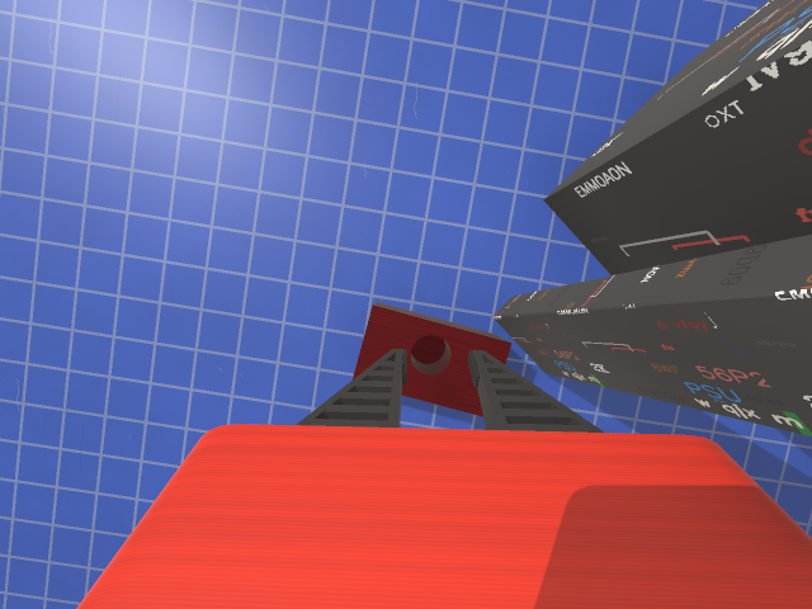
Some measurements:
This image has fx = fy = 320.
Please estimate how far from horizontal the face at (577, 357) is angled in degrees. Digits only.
79

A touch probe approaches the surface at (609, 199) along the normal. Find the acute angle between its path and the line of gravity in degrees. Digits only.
90

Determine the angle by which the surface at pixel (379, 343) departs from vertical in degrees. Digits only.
90

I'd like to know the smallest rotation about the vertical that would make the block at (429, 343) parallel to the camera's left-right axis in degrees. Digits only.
15

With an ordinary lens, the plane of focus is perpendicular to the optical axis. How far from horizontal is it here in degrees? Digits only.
4

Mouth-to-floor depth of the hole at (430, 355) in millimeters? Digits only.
21

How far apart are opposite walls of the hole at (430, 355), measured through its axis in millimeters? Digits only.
19

